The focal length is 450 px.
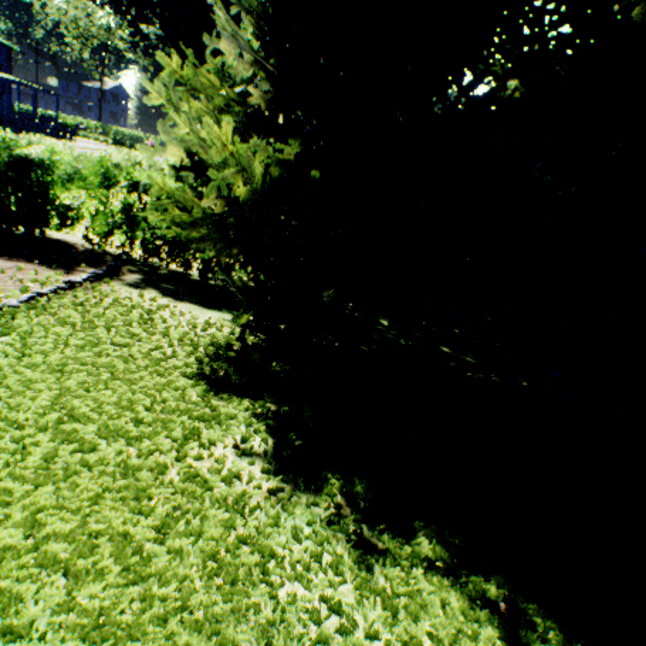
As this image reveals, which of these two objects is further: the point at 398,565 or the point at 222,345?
the point at 222,345

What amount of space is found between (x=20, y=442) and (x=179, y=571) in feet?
5.91

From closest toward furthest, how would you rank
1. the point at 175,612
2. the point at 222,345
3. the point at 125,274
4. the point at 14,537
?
the point at 175,612, the point at 14,537, the point at 222,345, the point at 125,274

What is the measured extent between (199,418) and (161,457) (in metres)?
0.69

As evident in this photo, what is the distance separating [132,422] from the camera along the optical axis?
4076 mm

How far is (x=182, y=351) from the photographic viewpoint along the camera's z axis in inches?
231

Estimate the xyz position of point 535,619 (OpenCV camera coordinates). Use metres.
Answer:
(1.46, 2.05, 3.10)

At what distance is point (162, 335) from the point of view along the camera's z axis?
614 centimetres

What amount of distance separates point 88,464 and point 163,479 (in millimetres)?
591

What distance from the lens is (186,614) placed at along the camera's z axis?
2495 millimetres

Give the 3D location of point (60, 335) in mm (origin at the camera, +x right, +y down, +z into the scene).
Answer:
(-3199, 167, 5381)

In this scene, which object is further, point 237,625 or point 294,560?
point 294,560

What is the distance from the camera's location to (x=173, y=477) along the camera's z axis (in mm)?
3531

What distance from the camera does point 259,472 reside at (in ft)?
12.9

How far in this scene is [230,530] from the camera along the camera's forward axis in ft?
10.4

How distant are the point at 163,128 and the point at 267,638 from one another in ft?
15.3

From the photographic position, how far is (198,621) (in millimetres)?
2511

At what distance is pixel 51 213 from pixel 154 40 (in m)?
17.5

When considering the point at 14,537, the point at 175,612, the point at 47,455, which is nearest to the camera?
the point at 175,612

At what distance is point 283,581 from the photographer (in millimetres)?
2879

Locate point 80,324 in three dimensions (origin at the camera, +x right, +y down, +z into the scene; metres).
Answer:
(-3.25, 0.03, 5.94)

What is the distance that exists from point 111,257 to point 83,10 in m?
77.4

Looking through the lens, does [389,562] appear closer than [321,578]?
No
